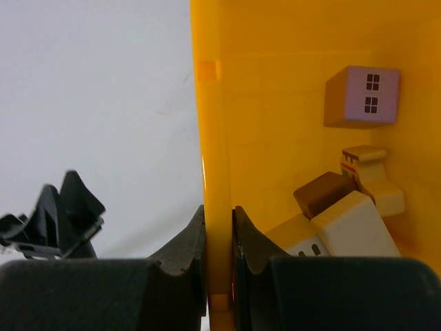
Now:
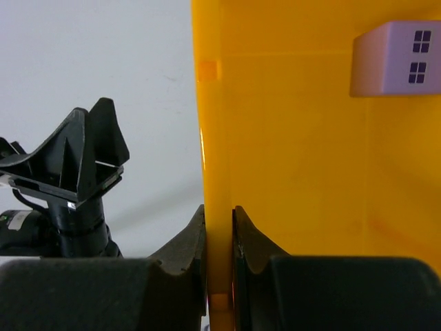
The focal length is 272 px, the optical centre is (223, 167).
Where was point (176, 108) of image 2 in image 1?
[166, 138]
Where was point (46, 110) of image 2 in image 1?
[48, 151]
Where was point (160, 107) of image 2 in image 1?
[151, 138]
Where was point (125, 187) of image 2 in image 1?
[125, 216]
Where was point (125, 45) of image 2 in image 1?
[115, 86]
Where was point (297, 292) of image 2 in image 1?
on the gripper
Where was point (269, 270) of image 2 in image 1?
on the gripper
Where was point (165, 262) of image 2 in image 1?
on the gripper
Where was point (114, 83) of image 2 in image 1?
[108, 120]
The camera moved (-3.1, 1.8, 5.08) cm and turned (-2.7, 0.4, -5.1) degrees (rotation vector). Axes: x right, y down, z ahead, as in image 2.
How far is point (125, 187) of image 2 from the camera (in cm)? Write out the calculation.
Same point in image 1: (125, 216)
Lens distortion: small
Corrected for the turn = (125, 216) rotated by (2.7, -0.4, 5.1) degrees = (120, 194)
Parallax in y = 194 - 187 = 7 px, too small to triangulate
Depth ~ 66.4 cm
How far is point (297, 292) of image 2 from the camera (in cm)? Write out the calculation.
Same point in image 1: it moves with the camera, so can't triangulate
Depth ~ 3.3 cm
